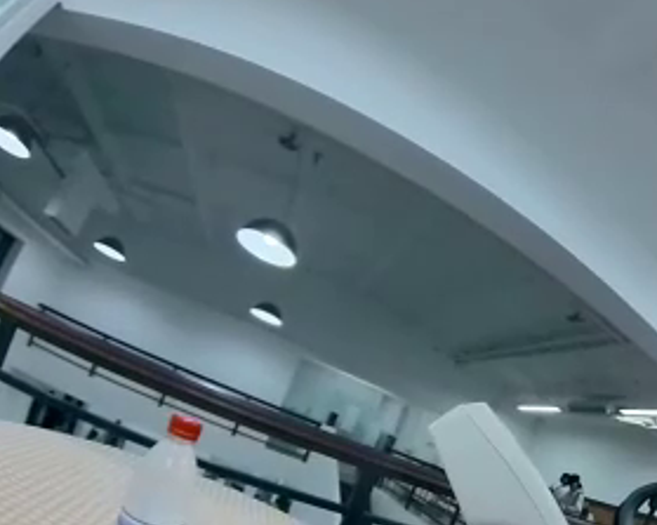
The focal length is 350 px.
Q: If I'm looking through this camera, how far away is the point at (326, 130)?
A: 160.1 cm or so.
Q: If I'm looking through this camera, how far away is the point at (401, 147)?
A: 149.6 cm or so.
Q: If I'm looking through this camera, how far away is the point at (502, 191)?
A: 148.3 cm or so.
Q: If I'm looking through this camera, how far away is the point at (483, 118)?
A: 164.7 cm or so.
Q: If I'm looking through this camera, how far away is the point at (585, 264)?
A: 147.4 cm or so.
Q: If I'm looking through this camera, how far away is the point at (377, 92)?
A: 152.5 cm or so.
